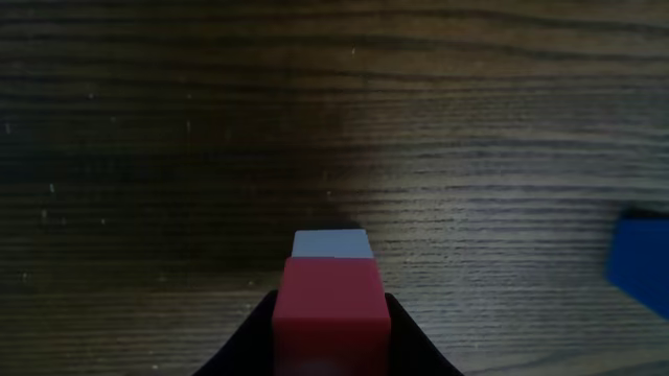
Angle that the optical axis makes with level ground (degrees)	75
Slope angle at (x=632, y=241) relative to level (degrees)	90
